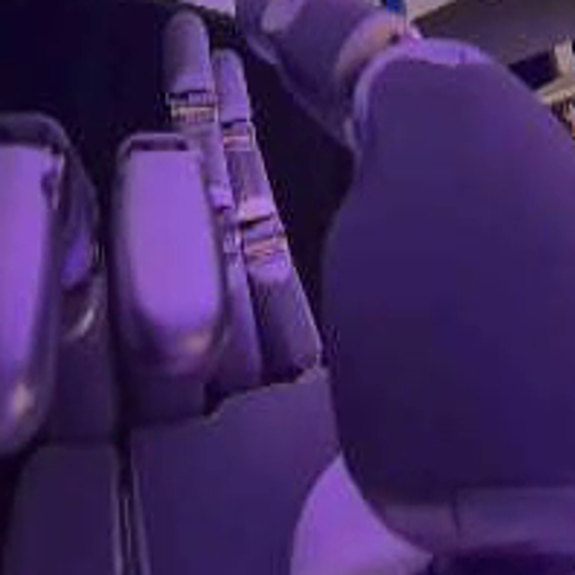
Estimate the distance between the camera and the spot at 570,53. Roughly is fine.
=> 43 inches
The spot at 483,7 or the spot at 567,68: which one is farther away from the camera?
=> the spot at 567,68
Camera-to-spot at 550,18 range? Roughly is fine.
=> 15 inches
